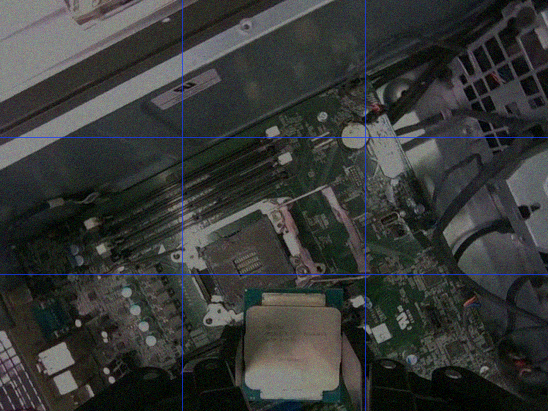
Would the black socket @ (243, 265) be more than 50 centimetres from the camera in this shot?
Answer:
nope
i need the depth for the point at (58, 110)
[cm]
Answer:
11.1 centimetres
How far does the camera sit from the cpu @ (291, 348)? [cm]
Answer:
14.6 centimetres
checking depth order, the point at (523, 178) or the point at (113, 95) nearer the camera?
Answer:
the point at (113, 95)
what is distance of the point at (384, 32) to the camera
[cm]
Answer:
19.1 centimetres
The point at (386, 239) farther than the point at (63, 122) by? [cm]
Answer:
14.8 centimetres
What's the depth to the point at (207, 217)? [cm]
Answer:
25.9 centimetres
